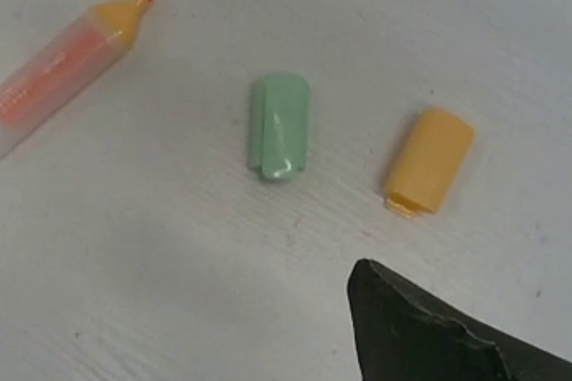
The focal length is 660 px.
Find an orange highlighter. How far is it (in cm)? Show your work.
Pixel: (101, 35)
Edge pixels: (41, 48), (78, 92)
Size in the image = √((78 - 41)² + (92 - 48)²) = 57 px
Actual size ≈ 2.4 cm
Distance = focal length × actual size / size in the image = 660 × 2.4 / 57 = 27.8 cm
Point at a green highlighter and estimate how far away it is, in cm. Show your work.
Pixel: (280, 94)
Edge pixels: (276, 181), (281, 72)
Size in the image = √((281 - 276)² + (181 - 72)²) = 109 px
Actual size ≈ 4.6 cm
Distance = focal length × actual size / size in the image = 660 × 4.6 / 109 = 27.9 cm
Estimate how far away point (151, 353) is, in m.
0.283
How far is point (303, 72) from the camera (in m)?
0.286
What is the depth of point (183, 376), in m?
0.282
